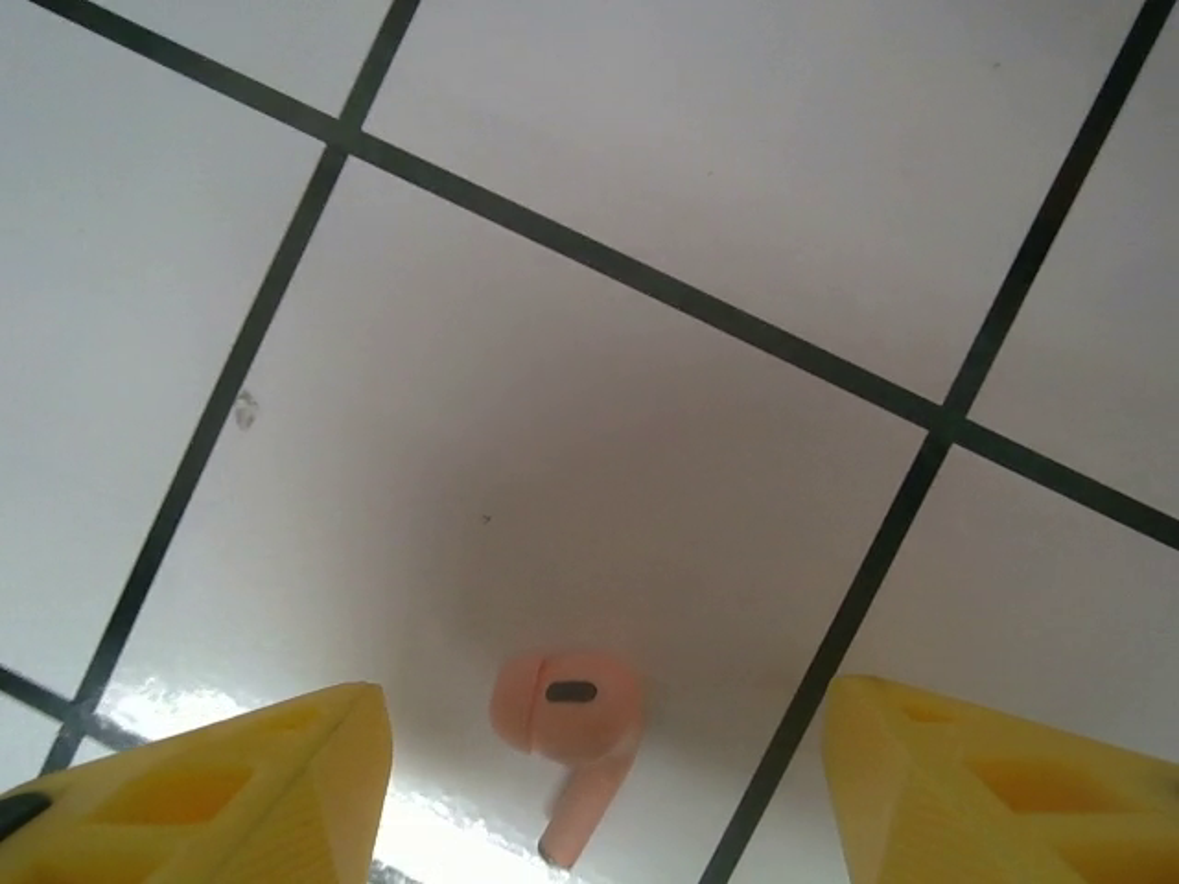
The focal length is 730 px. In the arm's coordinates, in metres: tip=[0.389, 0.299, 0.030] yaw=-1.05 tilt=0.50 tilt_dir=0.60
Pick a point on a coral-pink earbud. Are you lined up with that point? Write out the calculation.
Coral-pink earbud: at (566, 708)
Spot straight below the gripper: (606, 706)
Error right in the image ≈ -0.006 m
Error up in the image ≈ 0.000 m
Image right, in the arm's axes = (cos(yaw), sin(yaw)) = (cos(-1.05), sin(-1.05)) = (0.498, -0.867)
Image up, in the arm's axes = (-sin(yaw), cos(yaw)) = (0.867, 0.498)
Move = error right · image right + error up · image up = -0.006 · (0.498, -0.867) + 0.000 · (0.867, 0.498) = (-0.003, 0.005) m
Goal = tip + move = (0.389, 0.299) + (-0.003, 0.005) = (0.386, 0.304) m
Length of the move = √((-0.003)² + 0.005²) = 0.006 m
Lined up (within 0.02 m)? 0.006 < 0.02, so yes
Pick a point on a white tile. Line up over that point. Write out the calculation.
White tile: at (150, 192)
Spot straight below the gripper: (606, 706)
Error right in the image ≈ -0.069 m
Error up in the image ≈ 0.077 m
Image right, in the arm's axes = (cos(yaw), sin(yaw)) = (cos(-1.05), sin(-1.05)) = (0.498, -0.867)
Image up, in the arm's axes = (-sin(yaw), cos(yaw)) = (0.867, 0.498)
Move = error right · image right + error up · image up = -0.069 · (0.498, -0.867) + 0.077 · (0.867, 0.498) = (0.032, 0.098) m
Goal = tip + move = (0.389, 0.299) + (0.032, 0.098) = (0.421, 0.397) m
Length of the move = √(0.032² + 0.098²) = 0.103 m
Lined up to begin with (within 0.02 m)? 0.103 ≥ 0.02, so no
